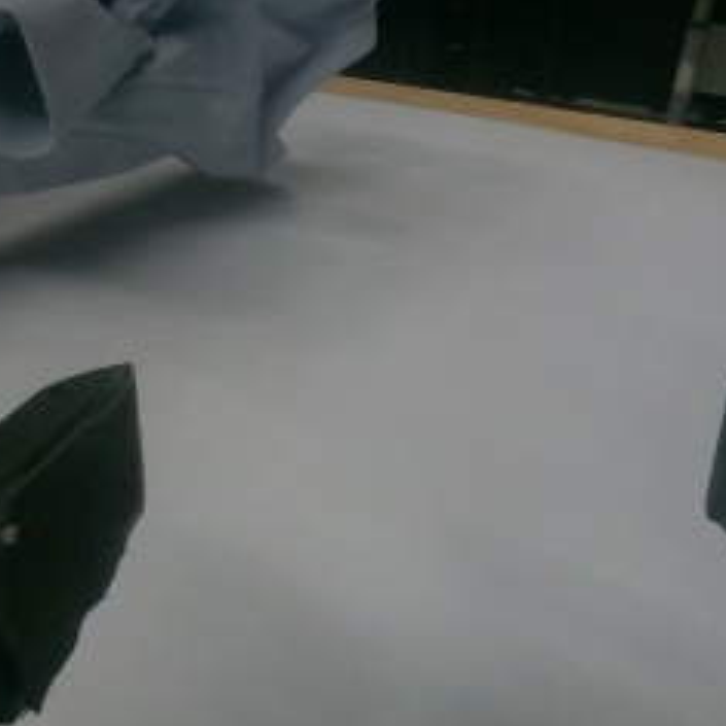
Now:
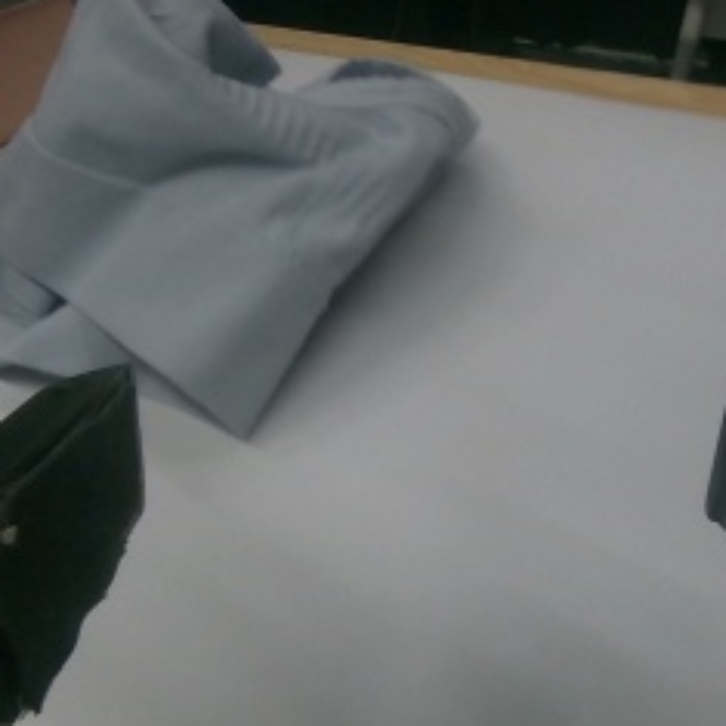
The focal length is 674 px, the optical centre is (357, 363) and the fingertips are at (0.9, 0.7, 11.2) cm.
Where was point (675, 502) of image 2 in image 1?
[670, 512]
